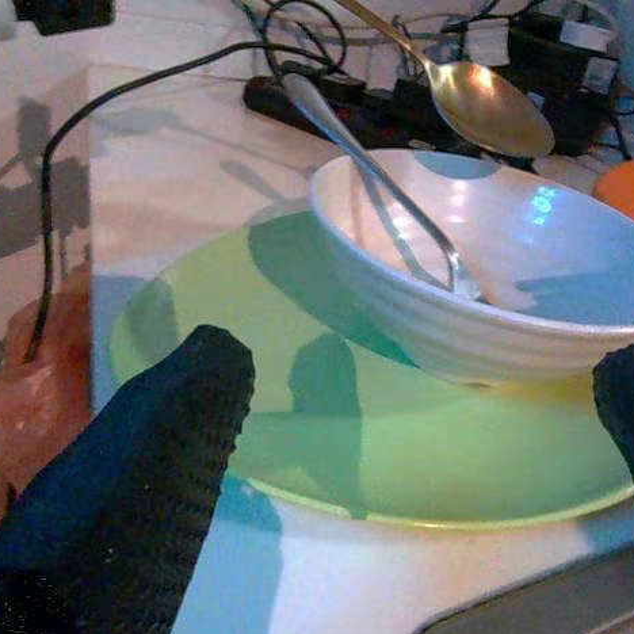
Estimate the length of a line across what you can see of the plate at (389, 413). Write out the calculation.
Real size ≈ 18.9 cm
Opposite edges: (157, 278), (568, 517)
Size in pixels = √((568 − 157)² + (517 − 278)²) = 475 px
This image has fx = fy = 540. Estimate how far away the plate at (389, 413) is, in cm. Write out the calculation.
Depth = focal length × real size / size in pixels = 540 × 18.9 / 475 = 21.5 cm
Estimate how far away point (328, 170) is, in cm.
23.1
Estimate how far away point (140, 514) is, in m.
0.062
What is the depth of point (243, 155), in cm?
43.1
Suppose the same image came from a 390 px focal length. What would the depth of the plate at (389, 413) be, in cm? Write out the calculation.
Depth = focal length × real size / size in pixels = 390 × 18.9 / 475 = 15.5 cm
